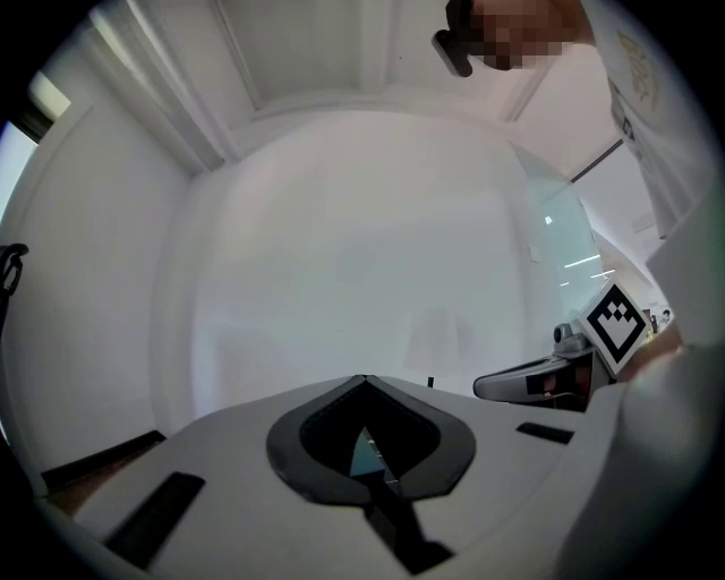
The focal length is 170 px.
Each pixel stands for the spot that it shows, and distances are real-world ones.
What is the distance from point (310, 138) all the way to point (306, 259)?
860 millimetres

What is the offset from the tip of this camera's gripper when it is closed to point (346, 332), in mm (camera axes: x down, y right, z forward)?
(109, -73, 546)

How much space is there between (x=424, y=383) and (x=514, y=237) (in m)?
0.886

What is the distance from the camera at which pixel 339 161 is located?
2.644 feet

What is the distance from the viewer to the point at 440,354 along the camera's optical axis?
0.404 metres

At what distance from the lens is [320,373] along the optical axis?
62.7cm

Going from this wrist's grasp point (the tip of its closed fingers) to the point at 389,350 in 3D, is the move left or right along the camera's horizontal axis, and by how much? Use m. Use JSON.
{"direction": "right", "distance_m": 0.095}

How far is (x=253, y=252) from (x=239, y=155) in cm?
81.4

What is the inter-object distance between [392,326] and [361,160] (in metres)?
0.882

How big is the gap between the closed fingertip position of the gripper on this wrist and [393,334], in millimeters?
569

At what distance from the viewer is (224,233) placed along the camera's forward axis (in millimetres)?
735

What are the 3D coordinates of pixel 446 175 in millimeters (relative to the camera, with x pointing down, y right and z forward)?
(-645, 466, 785)

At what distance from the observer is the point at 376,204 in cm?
75.3

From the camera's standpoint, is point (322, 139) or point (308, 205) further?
point (322, 139)

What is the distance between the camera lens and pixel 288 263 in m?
0.704

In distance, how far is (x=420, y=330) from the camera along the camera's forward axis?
442 mm

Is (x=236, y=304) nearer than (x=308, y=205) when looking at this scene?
Yes

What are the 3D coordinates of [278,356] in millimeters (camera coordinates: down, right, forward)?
(269, -348, 637)

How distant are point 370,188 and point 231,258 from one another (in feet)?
2.517

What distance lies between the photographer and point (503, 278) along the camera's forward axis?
2.261 ft

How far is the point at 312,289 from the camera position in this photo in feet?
2.247

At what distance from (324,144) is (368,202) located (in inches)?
21.44

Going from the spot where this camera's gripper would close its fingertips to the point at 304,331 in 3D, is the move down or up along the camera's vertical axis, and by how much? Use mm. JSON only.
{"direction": "down", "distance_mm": 109}

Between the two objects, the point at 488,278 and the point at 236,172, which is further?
the point at 236,172

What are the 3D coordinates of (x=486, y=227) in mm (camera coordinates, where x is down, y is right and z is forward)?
(-327, 632, 732)
